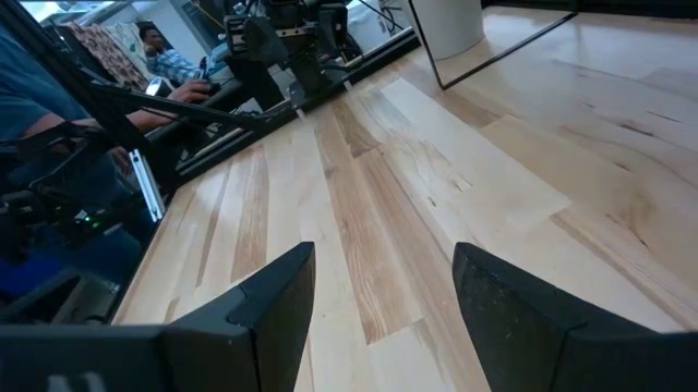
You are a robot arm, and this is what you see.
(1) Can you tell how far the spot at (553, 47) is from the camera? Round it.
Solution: 42 cm.
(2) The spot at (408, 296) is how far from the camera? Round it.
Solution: 25 cm.
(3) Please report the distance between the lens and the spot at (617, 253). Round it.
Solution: 20 cm.
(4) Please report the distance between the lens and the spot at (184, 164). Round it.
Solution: 74 cm.
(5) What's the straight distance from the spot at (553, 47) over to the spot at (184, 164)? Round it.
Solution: 69 cm.
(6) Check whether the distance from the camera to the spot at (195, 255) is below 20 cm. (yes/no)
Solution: No.
